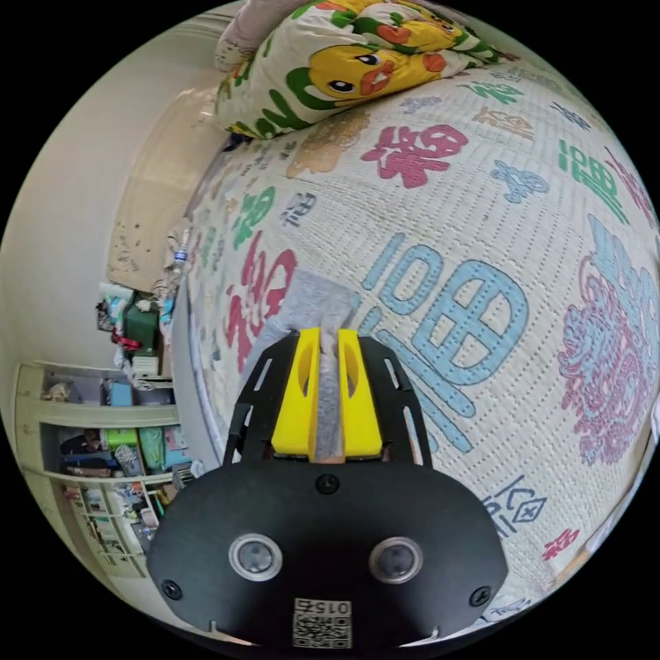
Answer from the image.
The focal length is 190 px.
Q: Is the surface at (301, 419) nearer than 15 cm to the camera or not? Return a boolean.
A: true
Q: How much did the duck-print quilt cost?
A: Can't tell from the photo.
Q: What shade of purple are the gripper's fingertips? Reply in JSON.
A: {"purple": false, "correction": "The gripper's fingertip pads are yellow, not purple."}
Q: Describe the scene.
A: A black gripper with yellow fingertips is over a bed with a white cover printed with colourful Chinese characters, and a grey cloth lies at its fingertips. A bundled quilt with yellow duck faces is at the far end of the bed. To the left are a pale wall and shelves crowded with assorted items.
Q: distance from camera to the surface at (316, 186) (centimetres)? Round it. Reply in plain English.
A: Depth: 23 cm.
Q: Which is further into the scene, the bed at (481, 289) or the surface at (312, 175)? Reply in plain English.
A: The surface at (312, 175) lies farther out.
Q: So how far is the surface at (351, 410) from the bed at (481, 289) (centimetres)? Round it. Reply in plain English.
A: My estimate is 13 cm.
